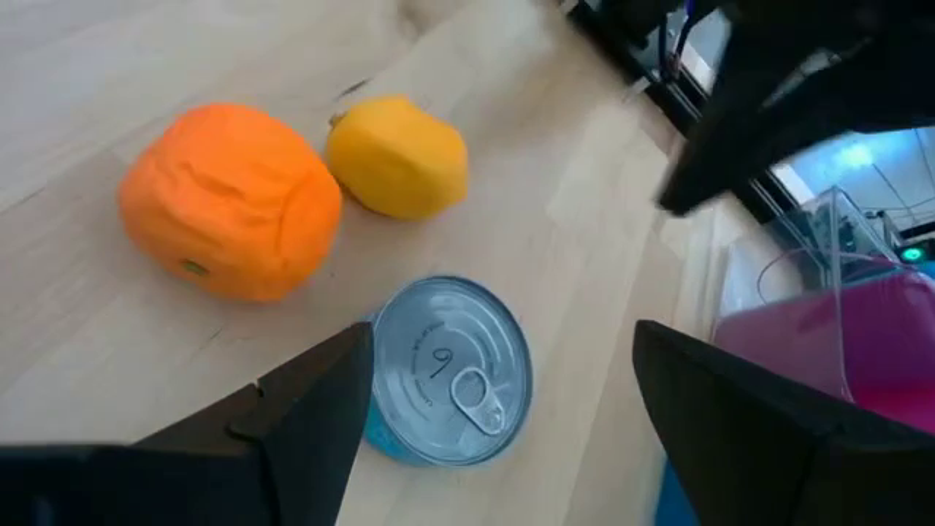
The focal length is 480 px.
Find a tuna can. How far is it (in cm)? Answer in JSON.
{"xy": [453, 366], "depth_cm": 21.3}
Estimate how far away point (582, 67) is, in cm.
44.0
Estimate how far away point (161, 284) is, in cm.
18.9
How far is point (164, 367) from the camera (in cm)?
18.0
